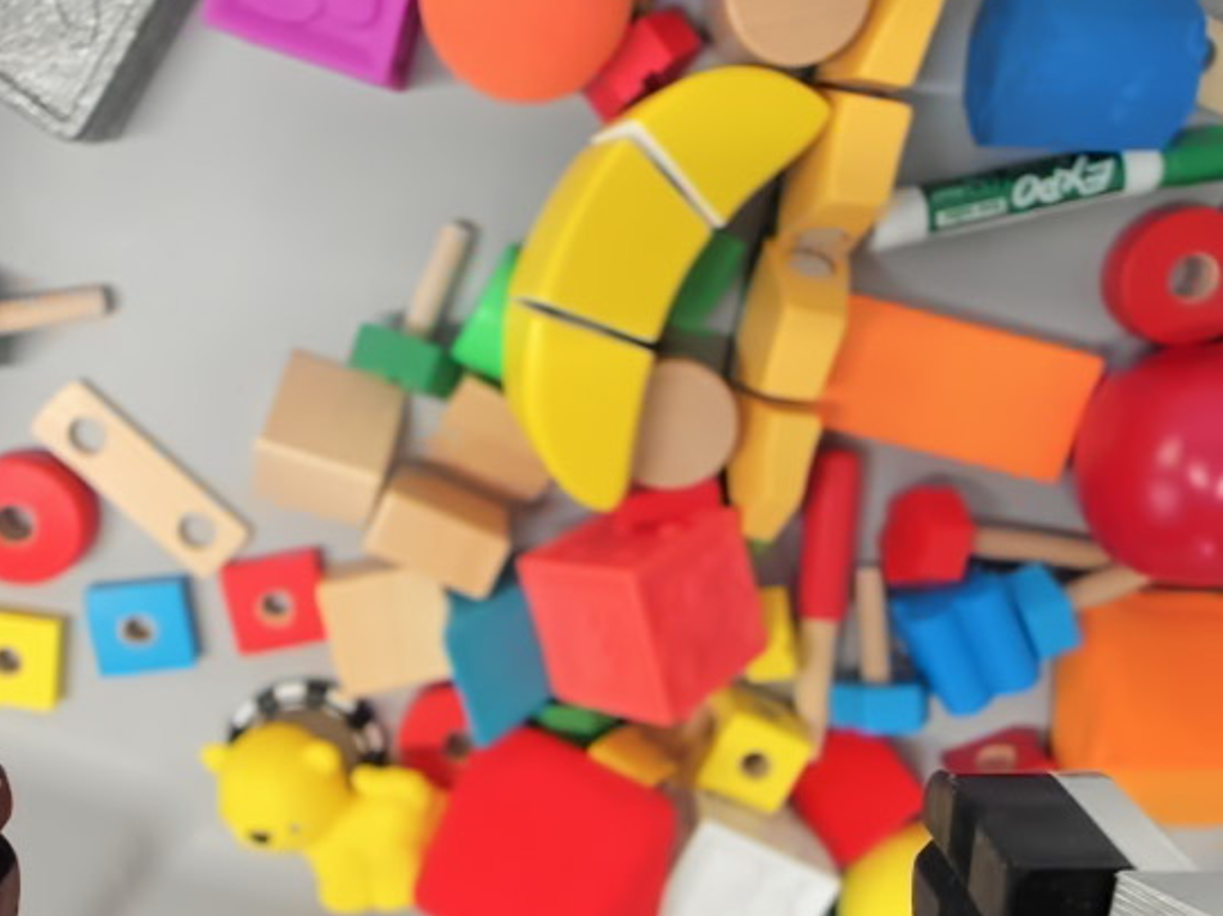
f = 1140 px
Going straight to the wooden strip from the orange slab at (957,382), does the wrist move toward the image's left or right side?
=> left
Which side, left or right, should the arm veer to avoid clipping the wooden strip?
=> right
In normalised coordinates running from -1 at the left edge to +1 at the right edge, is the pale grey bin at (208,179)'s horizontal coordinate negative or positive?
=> negative
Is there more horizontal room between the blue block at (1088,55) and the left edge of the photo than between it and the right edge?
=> yes
